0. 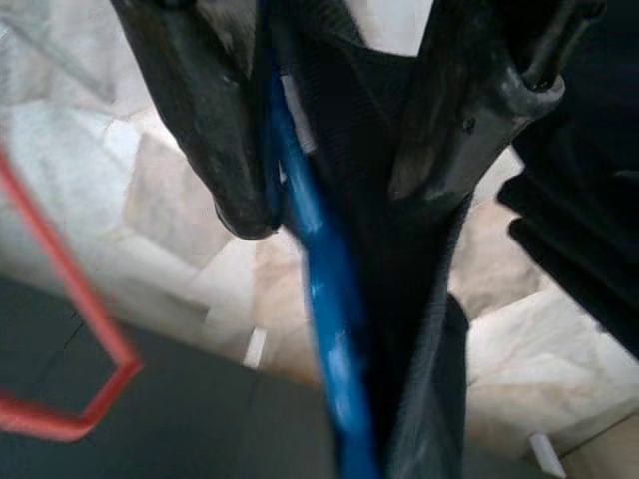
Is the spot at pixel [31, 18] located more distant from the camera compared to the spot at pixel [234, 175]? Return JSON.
{"estimate": true}
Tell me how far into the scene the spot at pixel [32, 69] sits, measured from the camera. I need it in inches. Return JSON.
{"estimate_in": 33.2}
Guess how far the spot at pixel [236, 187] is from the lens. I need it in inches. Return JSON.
{"estimate_in": 2.9}
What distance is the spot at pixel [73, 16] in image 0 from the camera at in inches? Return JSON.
{"estimate_in": 30.8}
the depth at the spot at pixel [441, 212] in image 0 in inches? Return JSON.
{"estimate_in": 3.1}
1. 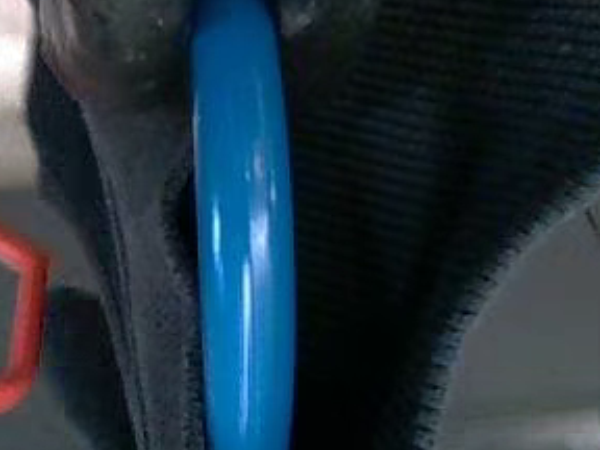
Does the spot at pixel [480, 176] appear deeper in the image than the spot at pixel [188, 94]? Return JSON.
{"estimate": true}
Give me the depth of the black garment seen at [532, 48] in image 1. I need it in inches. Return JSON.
{"estimate_in": 3.6}
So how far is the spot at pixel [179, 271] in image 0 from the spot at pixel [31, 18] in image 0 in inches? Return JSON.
{"estimate_in": 25.3}
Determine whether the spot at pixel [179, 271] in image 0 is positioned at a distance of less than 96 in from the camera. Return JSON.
{"estimate": true}
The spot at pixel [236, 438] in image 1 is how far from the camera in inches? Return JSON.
{"estimate_in": 3.0}
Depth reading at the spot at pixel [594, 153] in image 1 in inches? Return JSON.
{"estimate_in": 3.4}
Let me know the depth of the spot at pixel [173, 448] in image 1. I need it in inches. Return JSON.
{"estimate_in": 3.3}
